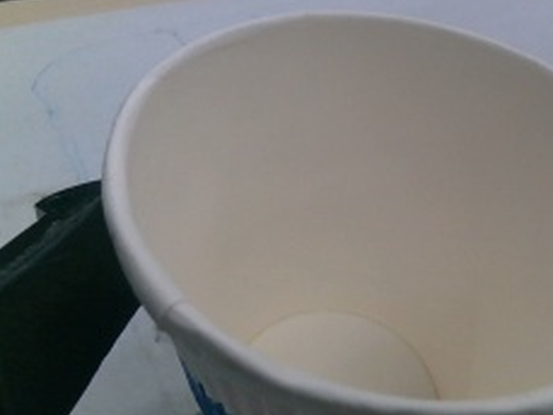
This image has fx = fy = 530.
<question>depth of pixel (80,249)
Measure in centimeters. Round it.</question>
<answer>About 7cm</answer>
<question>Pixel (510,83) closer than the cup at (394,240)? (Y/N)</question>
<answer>Y</answer>
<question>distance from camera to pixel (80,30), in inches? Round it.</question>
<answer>About 11in</answer>
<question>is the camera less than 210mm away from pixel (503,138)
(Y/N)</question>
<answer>Y</answer>
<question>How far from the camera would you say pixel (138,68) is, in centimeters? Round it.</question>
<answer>About 25cm</answer>
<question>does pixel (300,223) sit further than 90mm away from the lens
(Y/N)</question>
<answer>Y</answer>
